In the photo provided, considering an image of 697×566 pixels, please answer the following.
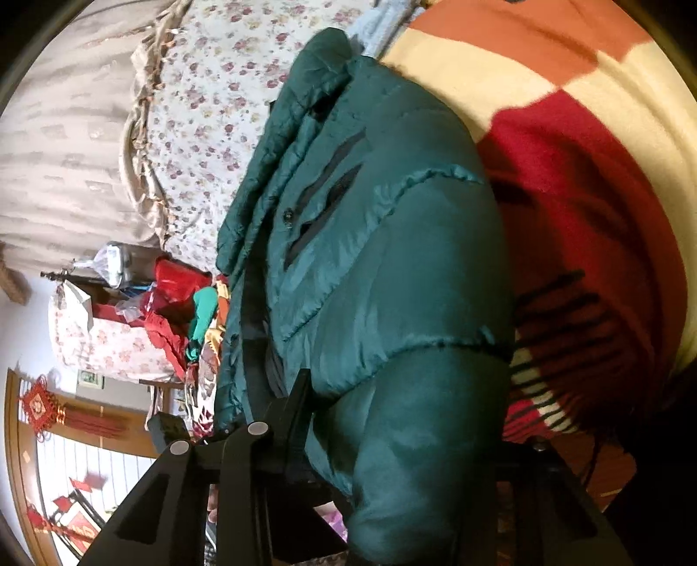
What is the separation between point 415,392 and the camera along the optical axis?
62mm

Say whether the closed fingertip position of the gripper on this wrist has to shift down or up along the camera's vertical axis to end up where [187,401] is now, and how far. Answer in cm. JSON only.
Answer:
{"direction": "down", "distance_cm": 26.2}

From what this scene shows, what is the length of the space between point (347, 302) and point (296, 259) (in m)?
0.08

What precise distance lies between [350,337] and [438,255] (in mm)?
39

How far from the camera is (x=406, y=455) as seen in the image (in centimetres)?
5.5

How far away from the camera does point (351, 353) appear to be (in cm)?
8.6

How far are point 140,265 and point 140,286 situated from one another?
157mm

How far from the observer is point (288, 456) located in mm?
70

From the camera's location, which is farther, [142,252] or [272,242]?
[142,252]

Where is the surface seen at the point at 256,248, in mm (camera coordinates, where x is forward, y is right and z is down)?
(303, -113, -72)

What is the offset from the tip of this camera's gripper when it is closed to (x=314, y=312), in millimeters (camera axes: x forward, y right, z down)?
(14, -21, -34)

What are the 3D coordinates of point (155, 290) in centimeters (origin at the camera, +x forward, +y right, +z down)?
(83.5, -75.5, -7.0)

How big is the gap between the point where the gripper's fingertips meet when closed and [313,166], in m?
0.18

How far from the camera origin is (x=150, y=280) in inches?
49.79

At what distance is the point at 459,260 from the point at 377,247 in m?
0.03

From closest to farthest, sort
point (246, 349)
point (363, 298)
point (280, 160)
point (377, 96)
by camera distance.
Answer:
point (363, 298)
point (377, 96)
point (246, 349)
point (280, 160)

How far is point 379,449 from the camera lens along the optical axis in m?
0.06

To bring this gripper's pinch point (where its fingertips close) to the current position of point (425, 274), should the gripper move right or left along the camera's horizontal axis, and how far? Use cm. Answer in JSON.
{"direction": "right", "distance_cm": 1.9}

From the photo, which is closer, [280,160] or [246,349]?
[246,349]

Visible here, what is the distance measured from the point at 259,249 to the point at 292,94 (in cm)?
19.1

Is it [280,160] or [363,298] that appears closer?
[363,298]

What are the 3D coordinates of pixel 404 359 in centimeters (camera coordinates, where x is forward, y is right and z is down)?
(6.8, 1.4, 1.3)

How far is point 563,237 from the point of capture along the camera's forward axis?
70 millimetres

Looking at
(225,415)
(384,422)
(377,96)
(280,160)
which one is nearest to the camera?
(384,422)

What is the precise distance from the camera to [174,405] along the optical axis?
4.473 ft

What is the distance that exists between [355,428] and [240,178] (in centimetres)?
67.9

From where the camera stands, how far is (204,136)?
505 millimetres
